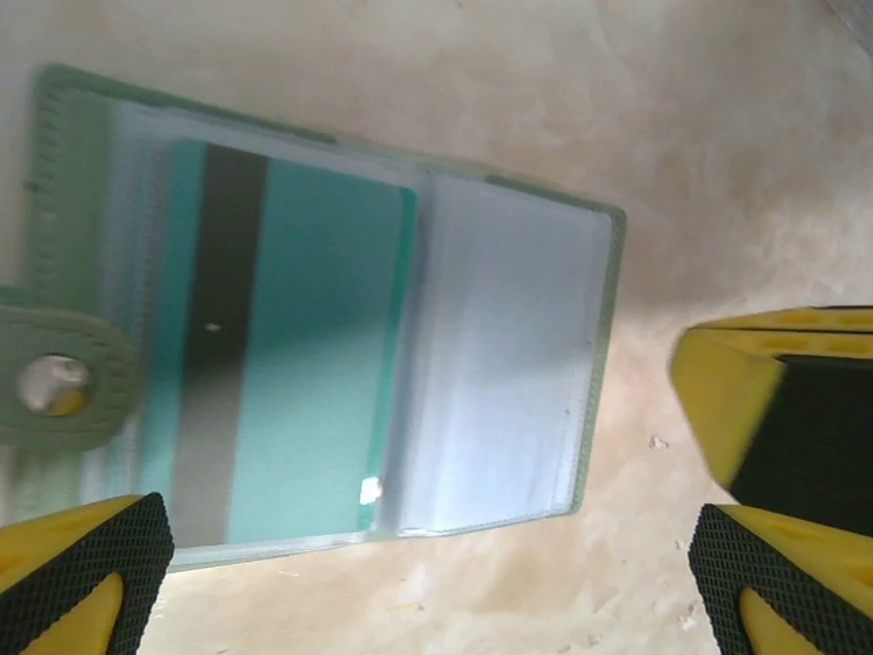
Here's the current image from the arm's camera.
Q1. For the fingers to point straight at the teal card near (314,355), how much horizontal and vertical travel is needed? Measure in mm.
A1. 28 mm left and 11 mm up

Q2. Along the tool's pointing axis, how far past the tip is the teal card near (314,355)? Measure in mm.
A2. approx. 43 mm

